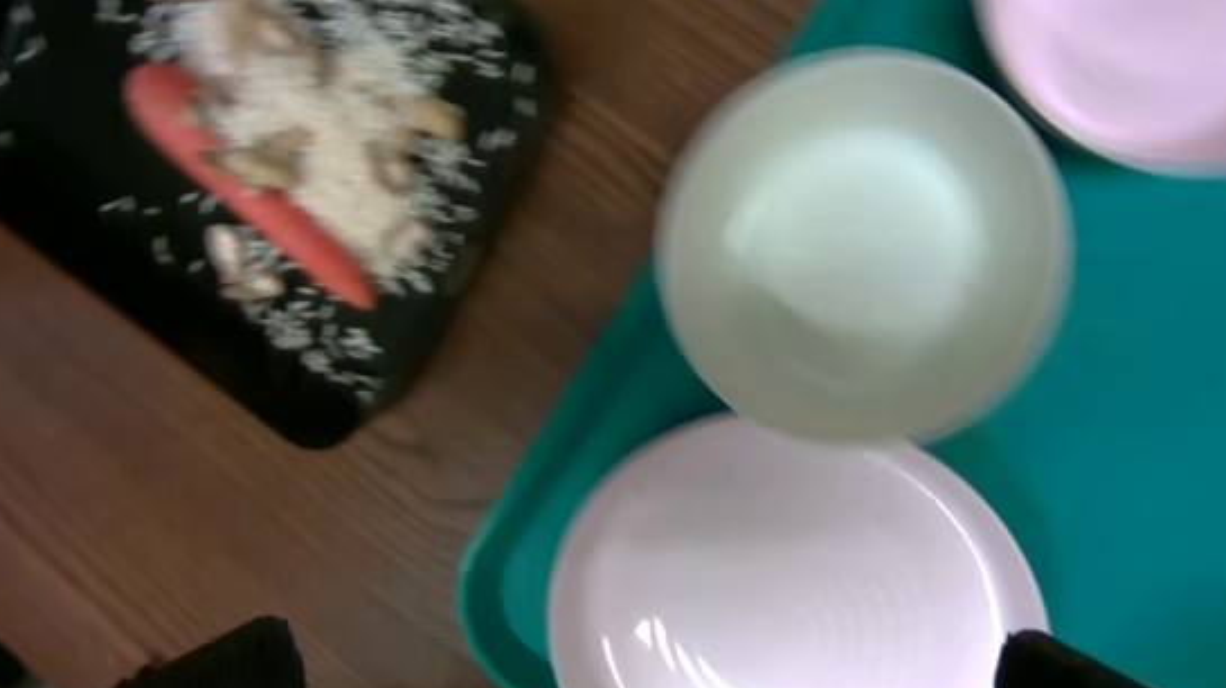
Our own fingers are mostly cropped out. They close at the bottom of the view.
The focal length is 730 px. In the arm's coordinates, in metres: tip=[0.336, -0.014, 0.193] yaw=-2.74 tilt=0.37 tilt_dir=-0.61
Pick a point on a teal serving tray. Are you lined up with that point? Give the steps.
Teal serving tray: pixel (1188, 448)
Spot straight below the gripper: (745, 424)
Error right in the picture ≈ 0.154 m
Error up in the picture ≈ -0.004 m
Picture right, in the arm's axes = (cos(yaw), sin(yaw)) = (cos(-2.74), sin(-2.74)) = (-0.920, -0.391)
Picture up, in the arm's axes = (-sin(yaw), cos(yaw)) = (0.391, -0.920)
Move = error right · picture right + error up · picture up = 0.154 · (-0.920, -0.391) + (-0.004) · (0.391, -0.920) = (-0.143, -0.057) m
Target = tip + move = (0.336, -0.014) + (-0.143, -0.057) = (0.193, -0.071) m
Distance to move = √((-0.143)² + (-0.057)²) = 0.154 m
Lined up (within 0.02 m)? 0.154 ≥ 0.02, so no
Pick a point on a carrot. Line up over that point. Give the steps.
Carrot: pixel (268, 201)
Spot straight below the gripper: (745, 424)
Error right in the picture ≈ -0.193 m
Error up in the picture ≈ 0.082 m
Picture right, in the arm's axes = (cos(yaw), sin(yaw)) = (cos(-2.74), sin(-2.74)) = (-0.920, -0.391)
Picture up, in the arm's axes = (-sin(yaw), cos(yaw)) = (0.391, -0.920)
Move = error right · picture right + error up · picture up = -0.193 · (-0.920, -0.391) + 0.082 · (0.391, -0.920) = (0.210, 0.000) m
Target = tip + move = (0.336, -0.014) + (0.210, 0.000) = (0.546, -0.014) m
Distance to move = √(0.210² + 0.000²) = 0.210 m
Lined up before moving (within 0.02 m)? 0.210 ≥ 0.02, so no
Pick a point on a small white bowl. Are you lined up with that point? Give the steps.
Small white bowl: pixel (795, 614)
Spot straight below the gripper: (745, 424)
Error right in the picture ≈ 0.022 m
Error up in the picture ≈ -0.080 m
Picture right, in the arm's axes = (cos(yaw), sin(yaw)) = (cos(-2.74), sin(-2.74)) = (-0.920, -0.391)
Picture up, in the arm's axes = (-sin(yaw), cos(yaw)) = (0.391, -0.920)
Move = error right · picture right + error up · picture up = 0.022 · (-0.920, -0.391) + (-0.080) · (0.391, -0.920) = (-0.052, 0.065) m
Target = tip + move = (0.336, -0.014) + (-0.052, 0.065) = (0.284, 0.051) m
Distance to move = √((-0.052)² + 0.065²) = 0.083 m
Lined up (within 0.02 m)? 0.083 ≥ 0.02, so no
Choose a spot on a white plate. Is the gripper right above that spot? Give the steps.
White plate: pixel (1188, 75)
Spot straight below the gripper: (745, 424)
Error right in the picture ≈ 0.137 m
Error up in the picture ≈ 0.118 m
Picture right, in the arm's axes = (cos(yaw), sin(yaw)) = (cos(-2.74), sin(-2.74)) = (-0.920, -0.391)
Picture up, in the arm's axes = (-sin(yaw), cos(yaw)) = (0.391, -0.920)
Move = error right · picture right + error up · picture up = 0.137 · (-0.920, -0.391) + 0.118 · (0.391, -0.920) = (-0.080, -0.162) m
Target = tip + move = (0.336, -0.014) + (-0.080, -0.162) = (0.256, -0.176) m
Distance to move = √((-0.080)² + (-0.162)²) = 0.181 m
Lined up (within 0.02 m)? 0.181 ≥ 0.02, so no
